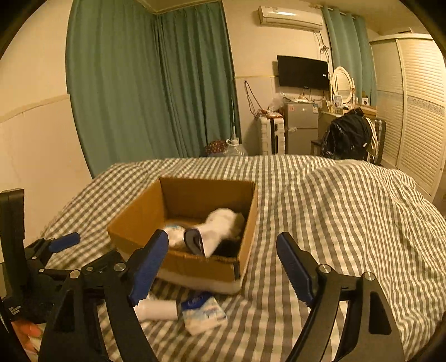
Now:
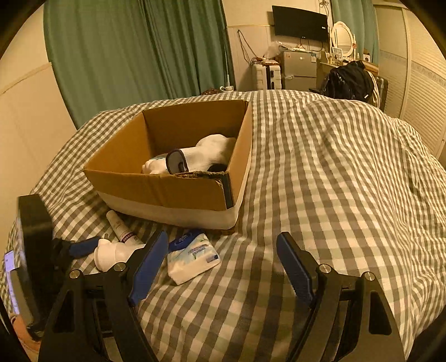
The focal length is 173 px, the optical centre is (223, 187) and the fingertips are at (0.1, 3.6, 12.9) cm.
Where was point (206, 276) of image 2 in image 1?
[216, 331]
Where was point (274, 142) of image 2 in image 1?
[275, 215]
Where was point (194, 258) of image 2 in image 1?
[208, 318]
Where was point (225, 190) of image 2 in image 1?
[235, 271]
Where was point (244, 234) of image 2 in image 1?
[246, 297]
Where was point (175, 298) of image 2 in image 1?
[191, 346]
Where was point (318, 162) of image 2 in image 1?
[311, 237]
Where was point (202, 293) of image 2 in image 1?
[214, 343]
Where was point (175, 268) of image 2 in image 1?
[192, 324]
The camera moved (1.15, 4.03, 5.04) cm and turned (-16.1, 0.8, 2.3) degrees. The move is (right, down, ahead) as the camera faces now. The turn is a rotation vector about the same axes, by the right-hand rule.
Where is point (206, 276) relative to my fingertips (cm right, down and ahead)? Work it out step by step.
In image 1: (216, 331)
Lens distortion: too large to triangulate
Estimated depth ~ 14.7 cm
Right of the camera ~ -1.6 cm
Down from the camera ~ 8.5 cm
Offset = (right, down, depth) - fingertips = (-1.6, 8.5, 14.7) - (0.1, 3.6, 12.9) = (-1.7, 4.9, 1.8) cm
Between the fingers? no
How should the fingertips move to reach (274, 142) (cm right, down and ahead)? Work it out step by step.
In image 1: (275, 215)
Lens distortion: too large to triangulate
Estimated depth ~ 30.9 cm
Right of the camera ~ 9.7 cm
Down from the camera ~ -8.5 cm
Offset = (right, down, depth) - fingertips = (9.7, -8.5, 30.9) - (0.1, 3.6, 12.9) = (9.6, -12.1, 18.0) cm
Between the fingers? no
